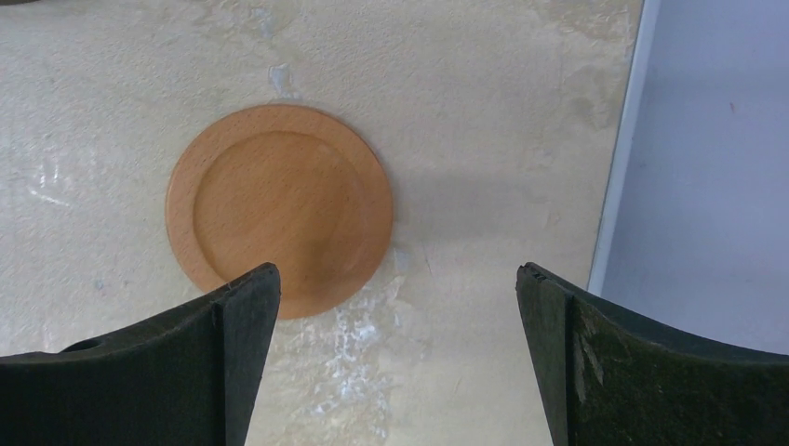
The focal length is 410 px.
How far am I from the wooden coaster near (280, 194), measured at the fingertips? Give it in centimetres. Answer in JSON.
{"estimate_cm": 5.8}

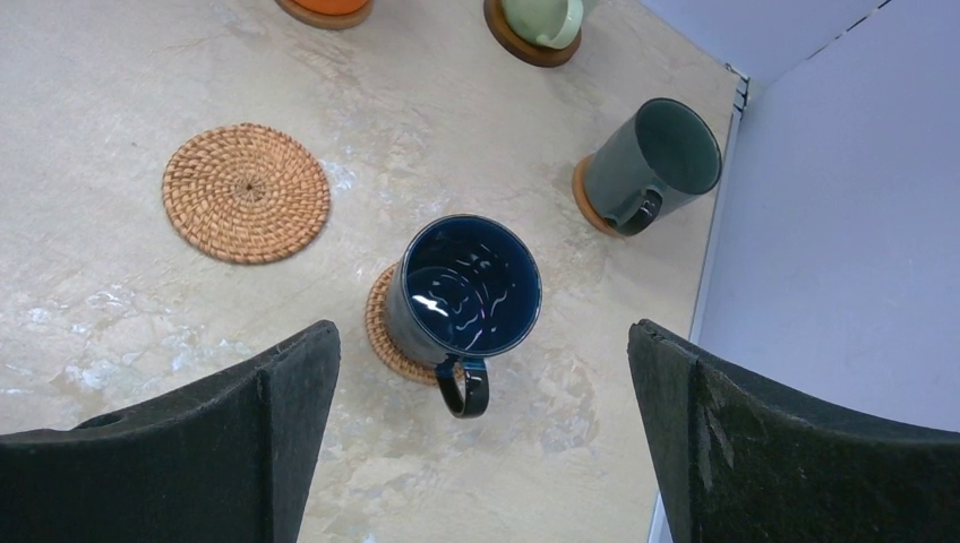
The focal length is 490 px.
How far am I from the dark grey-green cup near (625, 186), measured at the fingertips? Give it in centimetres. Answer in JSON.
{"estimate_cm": 29.5}

